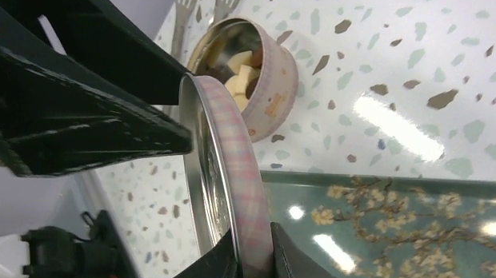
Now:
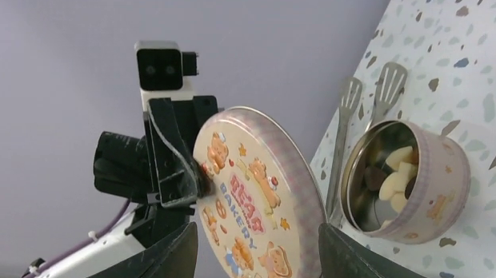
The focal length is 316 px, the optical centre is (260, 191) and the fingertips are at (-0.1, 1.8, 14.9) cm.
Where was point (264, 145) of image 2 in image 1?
out of view
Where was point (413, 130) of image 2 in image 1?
[258, 29]
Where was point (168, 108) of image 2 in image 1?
out of view
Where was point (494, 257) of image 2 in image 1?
[312, 146]
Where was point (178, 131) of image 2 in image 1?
out of view
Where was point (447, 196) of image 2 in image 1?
[282, 95]
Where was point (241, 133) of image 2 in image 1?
out of view
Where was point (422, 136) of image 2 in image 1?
[265, 36]
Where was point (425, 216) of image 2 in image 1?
[263, 112]
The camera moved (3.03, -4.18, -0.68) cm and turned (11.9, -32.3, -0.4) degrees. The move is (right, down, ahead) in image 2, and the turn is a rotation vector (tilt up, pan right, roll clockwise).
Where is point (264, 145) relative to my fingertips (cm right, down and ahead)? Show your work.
Match in image 1: out of view, so can't triangulate
Depth by eye ≈ 16.1 cm
Right of the camera = (x - centre x) * depth / focal length = (264 - 260) * 16.1 / 316 = 0.2 cm
Down from the camera = (y - centre y) * depth / focal length = (145 - 191) * 16.1 / 316 = -2.3 cm
From the fingertips = (right, down, depth) - fingertips = (0.2, -2.3, 16.1) - (-0.1, 1.8, 14.9) = (0.3, -4.1, 1.2) cm
Between the fingers? no
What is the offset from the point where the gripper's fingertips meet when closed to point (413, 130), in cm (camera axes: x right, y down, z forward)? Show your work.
Match in image 1: (258, 29)
Lens distortion: small
Without the rotation = (258, 29) rotated by (-11.9, 32.3, 0.4) degrees = (450, 87)
Shift in y = 87 - 130 = -43 px
Pixels from centre = 87 - 191 = -104 px
Depth = (focal length * move down - pixels from centre * move ahead) / shift = (316 * (-4.18) - (-104) * (-0.68)) / (-43) = (-1320.88 - 70.72) / (-43) = -1391.6 / (-43) = 32.4 cm
Right of the camera = (x - centre x) * depth / focal length = (413 - 260) * 32.4 / 316 = 15.7 cm
Down from the camera = (y - centre y) * depth / focal length = (130 - 191) * 32.4 / 316 = -6.3 cm
From the fingertips = (right, down, depth) - fingertips = (15.7, -6.3, 32.4) - (-0.1, 1.8, 14.9) = (15.8, -8.1, 17.5) cm
Between the fingers? no
